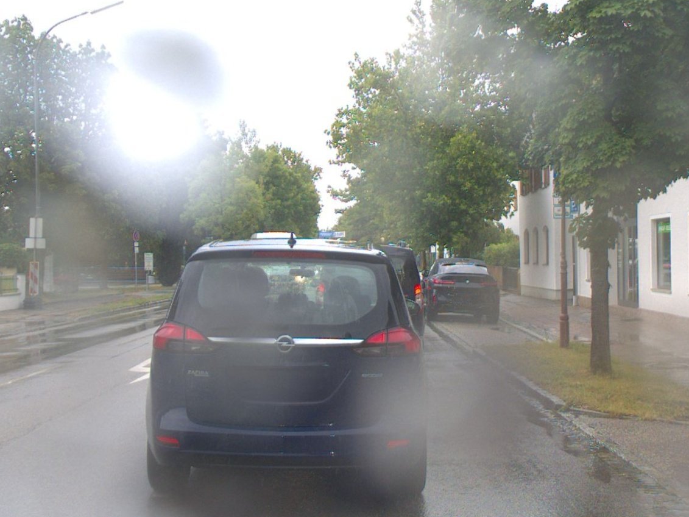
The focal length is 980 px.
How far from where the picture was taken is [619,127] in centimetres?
1320

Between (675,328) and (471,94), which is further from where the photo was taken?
(471,94)

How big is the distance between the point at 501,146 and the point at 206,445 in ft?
115

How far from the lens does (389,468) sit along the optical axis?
225 inches

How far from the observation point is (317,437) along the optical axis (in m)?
5.65

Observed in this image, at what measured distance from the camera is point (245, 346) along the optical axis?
5710mm

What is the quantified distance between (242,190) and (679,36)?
1825 inches

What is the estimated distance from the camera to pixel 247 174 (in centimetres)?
6342

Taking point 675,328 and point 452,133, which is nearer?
point 675,328

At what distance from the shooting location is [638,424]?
364 inches

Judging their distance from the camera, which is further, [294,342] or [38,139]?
[38,139]

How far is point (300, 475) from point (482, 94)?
3721 centimetres

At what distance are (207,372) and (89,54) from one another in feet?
125

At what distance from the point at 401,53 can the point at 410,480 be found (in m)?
36.9

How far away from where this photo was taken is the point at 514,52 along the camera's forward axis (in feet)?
42.2

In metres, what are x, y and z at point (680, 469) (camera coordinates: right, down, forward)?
(2.51, 1.50, 7.28)

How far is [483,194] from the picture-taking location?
120 feet

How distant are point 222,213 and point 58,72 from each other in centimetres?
1910

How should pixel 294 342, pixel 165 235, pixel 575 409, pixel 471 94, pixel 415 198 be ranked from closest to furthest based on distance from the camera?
pixel 294 342
pixel 575 409
pixel 471 94
pixel 415 198
pixel 165 235

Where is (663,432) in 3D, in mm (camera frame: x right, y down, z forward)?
(2899, 1506, 8872)

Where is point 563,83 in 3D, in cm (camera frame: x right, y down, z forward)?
(265, -202, 1186)

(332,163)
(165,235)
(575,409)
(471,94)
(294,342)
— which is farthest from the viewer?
(165,235)

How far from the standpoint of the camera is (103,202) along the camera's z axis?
40.2 m
